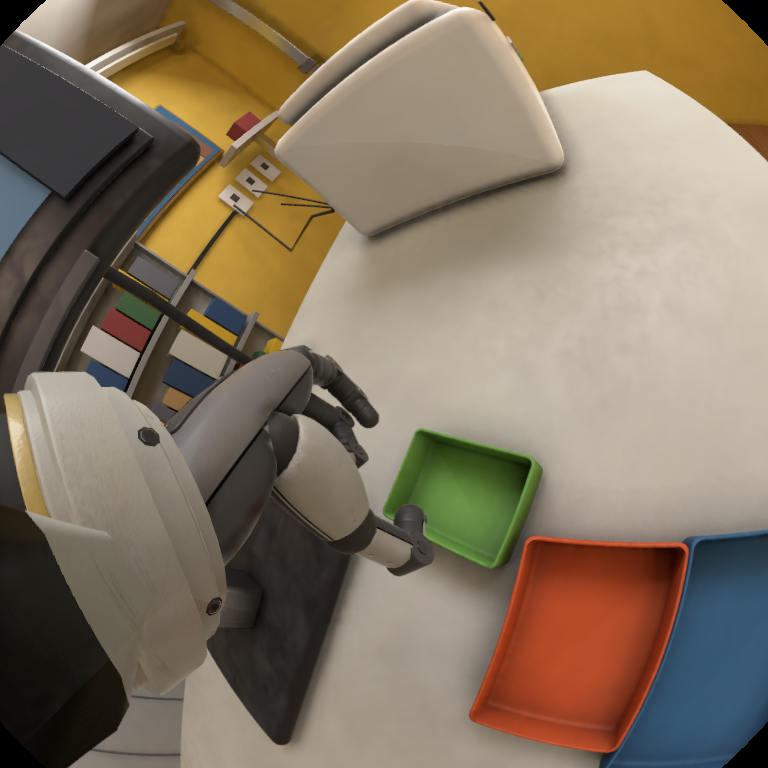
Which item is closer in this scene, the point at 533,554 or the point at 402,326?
the point at 533,554

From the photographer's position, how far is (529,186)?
0.385 metres

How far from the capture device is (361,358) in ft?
1.491

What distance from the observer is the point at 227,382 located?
7.8 centimetres

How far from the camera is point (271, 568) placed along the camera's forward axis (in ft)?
1.096

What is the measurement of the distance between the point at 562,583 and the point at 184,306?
1.721m

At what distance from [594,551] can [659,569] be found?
56 mm

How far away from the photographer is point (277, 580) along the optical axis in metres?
0.318

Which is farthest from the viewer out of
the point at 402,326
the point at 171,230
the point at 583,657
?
the point at 171,230

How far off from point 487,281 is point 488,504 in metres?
0.264

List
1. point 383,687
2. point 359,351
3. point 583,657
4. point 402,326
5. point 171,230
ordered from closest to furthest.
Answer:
point 583,657 < point 383,687 < point 402,326 < point 359,351 < point 171,230

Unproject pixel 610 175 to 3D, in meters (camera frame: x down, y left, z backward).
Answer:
(-0.301, -0.326, -0.286)

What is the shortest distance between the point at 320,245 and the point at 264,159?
0.832 m

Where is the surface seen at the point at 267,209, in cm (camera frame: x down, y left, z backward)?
(-122.3, 81.6, -181.6)

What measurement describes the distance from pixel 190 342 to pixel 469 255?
1312 millimetres

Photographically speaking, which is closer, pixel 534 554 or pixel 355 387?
pixel 355 387

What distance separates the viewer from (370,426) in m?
0.162

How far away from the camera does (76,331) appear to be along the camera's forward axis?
0.831 m

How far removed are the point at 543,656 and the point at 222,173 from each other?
245.0 centimetres

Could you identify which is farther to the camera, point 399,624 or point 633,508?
point 399,624

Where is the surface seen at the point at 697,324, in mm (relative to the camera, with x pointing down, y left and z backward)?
(-53, -279, -169)

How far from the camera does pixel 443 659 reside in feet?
0.626

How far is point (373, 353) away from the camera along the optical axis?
0.441m
